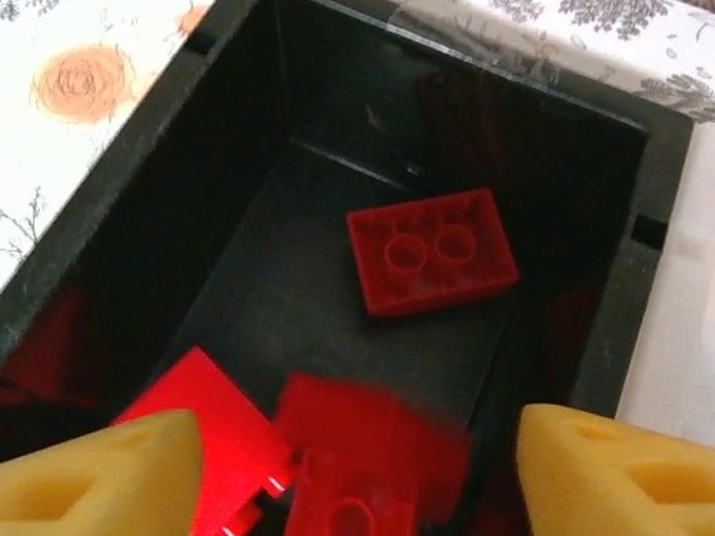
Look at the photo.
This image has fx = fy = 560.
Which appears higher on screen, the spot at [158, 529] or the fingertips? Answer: the fingertips
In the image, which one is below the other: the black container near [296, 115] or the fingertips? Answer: the fingertips
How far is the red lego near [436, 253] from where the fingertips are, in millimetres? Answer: 90 millimetres
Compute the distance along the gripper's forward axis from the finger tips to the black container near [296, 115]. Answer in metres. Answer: 0.121 metres
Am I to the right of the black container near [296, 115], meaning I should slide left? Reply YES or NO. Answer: YES
